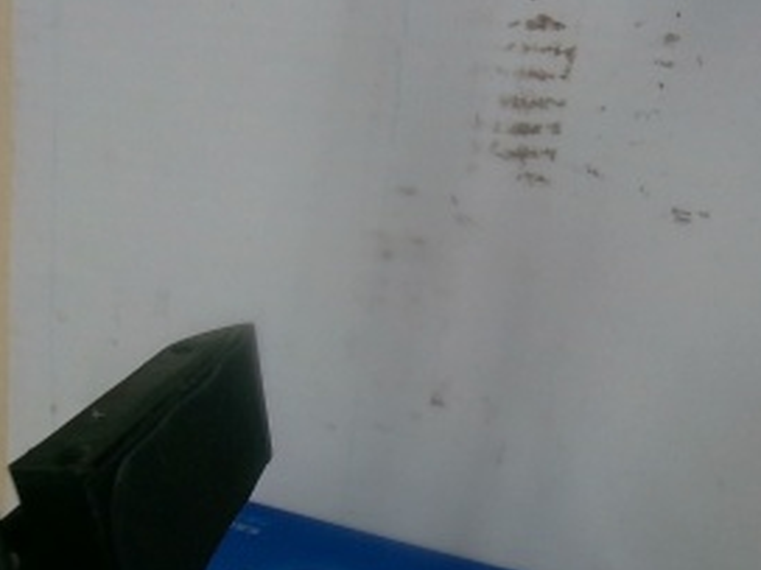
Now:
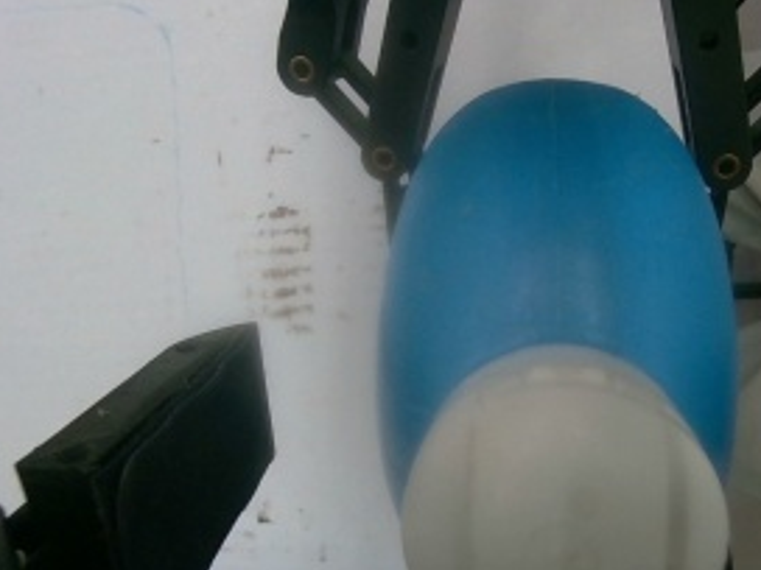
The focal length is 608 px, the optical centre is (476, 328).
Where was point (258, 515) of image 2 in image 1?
[432, 396]
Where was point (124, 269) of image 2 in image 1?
[325, 66]
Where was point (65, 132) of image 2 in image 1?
out of view
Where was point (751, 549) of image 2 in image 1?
out of view
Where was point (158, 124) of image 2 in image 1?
out of view
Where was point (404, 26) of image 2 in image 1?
moved
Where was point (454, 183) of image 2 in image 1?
moved
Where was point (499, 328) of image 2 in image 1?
moved
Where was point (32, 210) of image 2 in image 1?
out of view
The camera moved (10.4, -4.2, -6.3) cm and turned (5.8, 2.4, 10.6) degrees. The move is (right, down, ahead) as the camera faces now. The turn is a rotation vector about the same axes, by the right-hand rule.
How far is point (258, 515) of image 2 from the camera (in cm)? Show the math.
Match in image 1: (432, 396)
Lens distortion: small
With the camera's turn undone = (432, 396) rotated by (-5.8, -2.4, -10.6) degrees = (425, 469)
Parallax in x = 425 - 258 = 167 px
Pixels from centre = 425 - 476 = -51 px
Depth = (focal length * move right - pixels from centre * move ahead) / parallax = (608 * 10.4 - (-51) * (-6.3)) / 167 = (6323.2 - 321.3) / 167 = 6001.9 / 167 = 35.9 cm
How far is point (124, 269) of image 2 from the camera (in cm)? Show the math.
Match in image 1: (325, 66)
Lens distortion: small
With the camera's turn undone = (325, 66) rotated by (-5.8, -2.4, -10.6) degrees = (264, 166)
Parallax in x = 264 - 124 = 140 px
Pixels from centre = 264 - 476 = -212 px
Depth = (focal length * move right - pixels from centre * move ahead) / parallax = (608 * 10.4 - (-212) * (-6.3)) / 140 = (6323.2 - 1335.6) / 140 = 4987.6 / 140 = 35.6 cm
